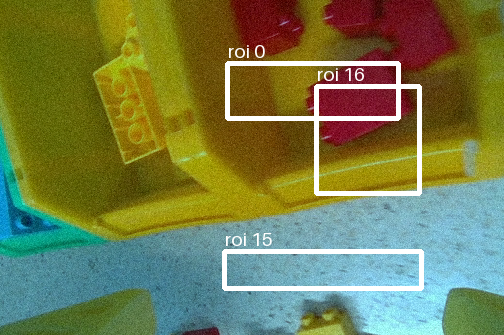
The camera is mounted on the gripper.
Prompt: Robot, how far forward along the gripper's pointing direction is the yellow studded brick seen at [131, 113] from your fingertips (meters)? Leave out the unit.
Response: 0.167

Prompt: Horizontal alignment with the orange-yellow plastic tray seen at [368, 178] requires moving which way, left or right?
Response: right

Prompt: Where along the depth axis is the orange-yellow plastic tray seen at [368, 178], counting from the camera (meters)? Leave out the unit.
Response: 0.172

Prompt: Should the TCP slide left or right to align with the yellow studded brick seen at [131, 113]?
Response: left

